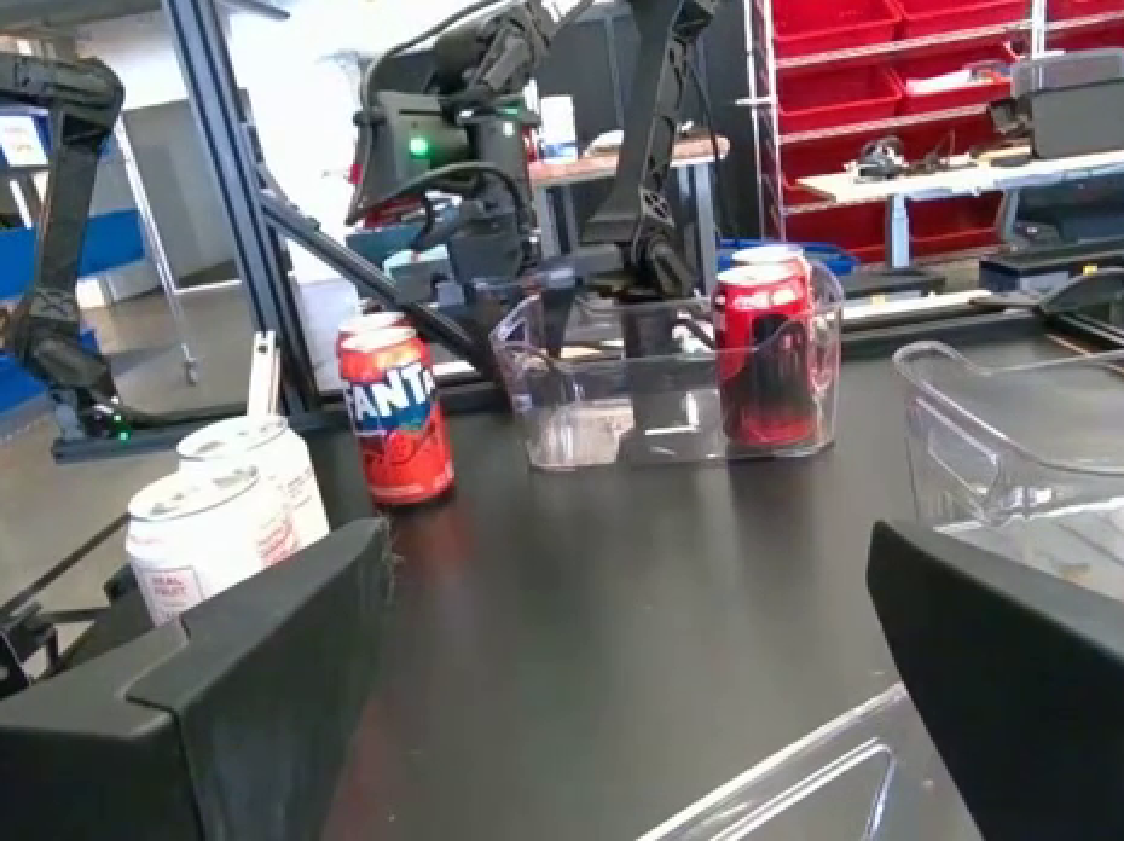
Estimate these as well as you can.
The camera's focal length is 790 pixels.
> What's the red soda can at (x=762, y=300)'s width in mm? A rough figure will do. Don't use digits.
fifty-nine millimetres
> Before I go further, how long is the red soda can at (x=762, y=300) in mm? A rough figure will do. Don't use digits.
one hundred twenty-six millimetres
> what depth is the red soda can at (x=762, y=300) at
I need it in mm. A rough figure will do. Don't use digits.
five hundred thirty-two millimetres
